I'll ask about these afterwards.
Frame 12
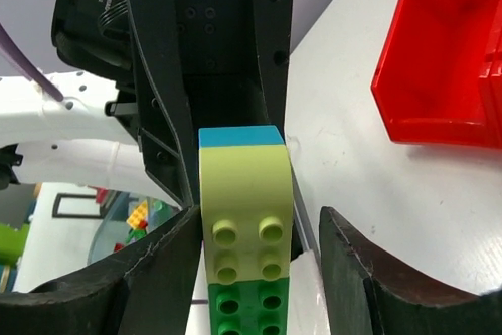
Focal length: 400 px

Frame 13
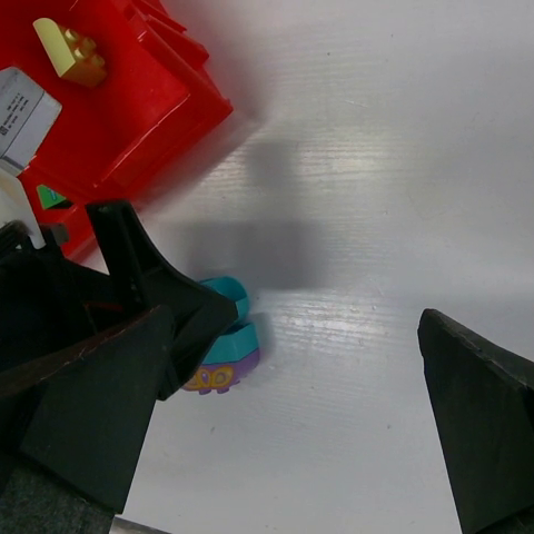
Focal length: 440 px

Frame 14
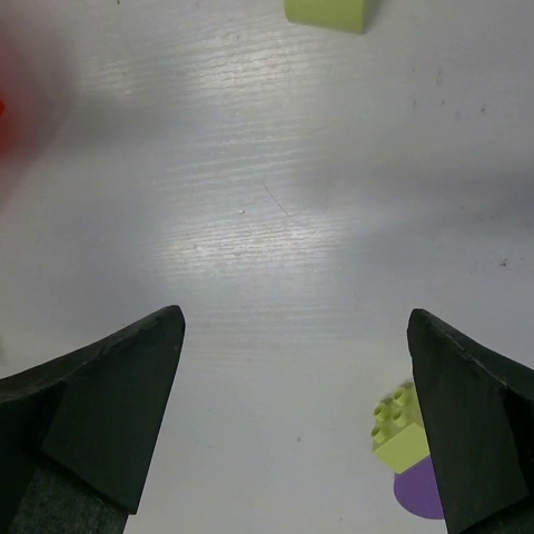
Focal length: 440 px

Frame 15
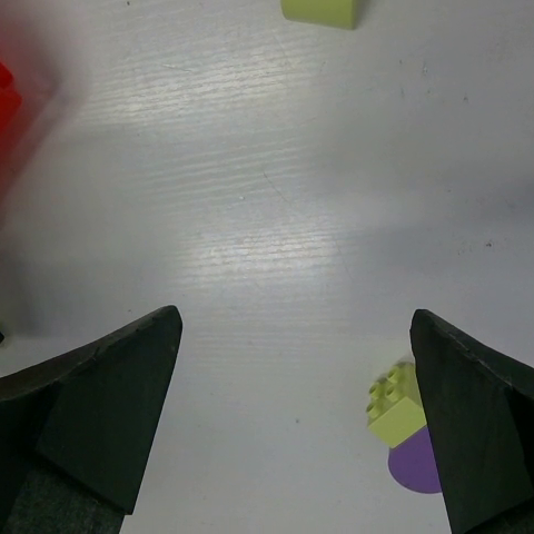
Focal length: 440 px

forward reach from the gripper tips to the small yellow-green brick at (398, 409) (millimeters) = 7
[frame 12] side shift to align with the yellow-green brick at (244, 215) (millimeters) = 5 left
